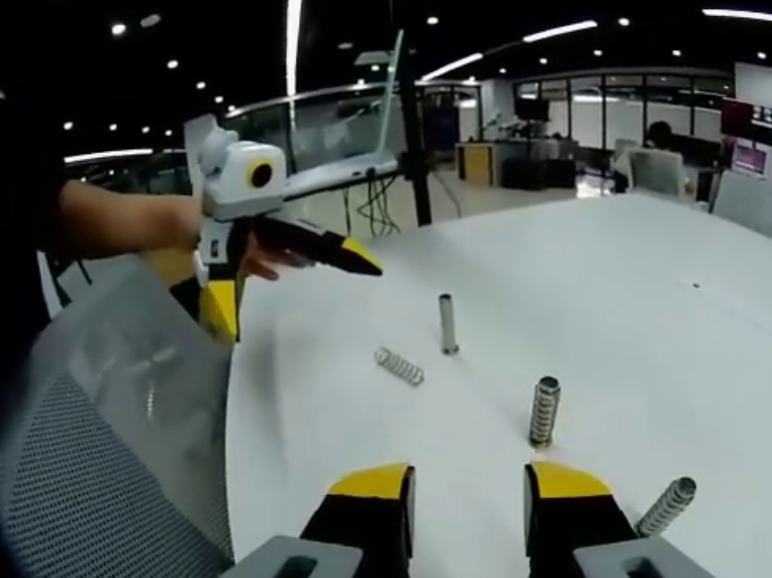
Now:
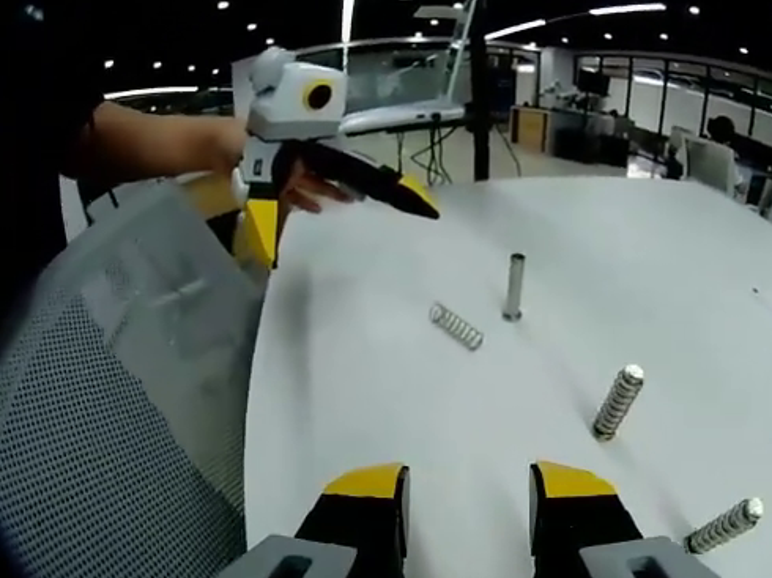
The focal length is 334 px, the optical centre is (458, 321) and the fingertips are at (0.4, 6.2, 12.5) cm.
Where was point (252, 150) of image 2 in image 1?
[208, 231]
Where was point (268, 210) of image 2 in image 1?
[227, 290]
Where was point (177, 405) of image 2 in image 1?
[164, 466]
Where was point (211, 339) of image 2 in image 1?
[188, 405]
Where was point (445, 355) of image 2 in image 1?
[391, 394]
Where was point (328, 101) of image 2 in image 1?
[269, 179]
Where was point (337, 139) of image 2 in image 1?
[283, 210]
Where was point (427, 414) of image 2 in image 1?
[379, 446]
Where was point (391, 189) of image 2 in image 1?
[336, 253]
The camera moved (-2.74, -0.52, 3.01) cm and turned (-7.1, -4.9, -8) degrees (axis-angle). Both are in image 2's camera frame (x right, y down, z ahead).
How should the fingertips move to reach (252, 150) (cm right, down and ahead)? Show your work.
Same point in image 1: (208, 231)
Lens distortion: too large to triangulate
Estimated depth ≈ 18.4 cm
Right of the camera ≈ -14.9 cm
Down from the camera ≈ -12.4 cm
Offset = (right, down, depth) − fingertips = (-14.9, -12.4, 18.4) − (0.4, 6.2, 12.5) = (-15.3, -18.6, 5.9) cm
Is that point where the fingertips would close? no
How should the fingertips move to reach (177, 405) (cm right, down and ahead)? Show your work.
Same point in image 1: (164, 466)
Lens distortion: too large to triangulate
Estimated depth ≈ 16.4 cm
Right of the camera ≈ -19.5 cm
Down from the camera ≈ 5.8 cm
Offset = (right, down, depth) − fingertips = (-19.5, 5.8, 16.4) − (0.4, 6.2, 12.5) = (-19.9, -0.4, 3.9) cm
Is that point where the fingertips would close? no
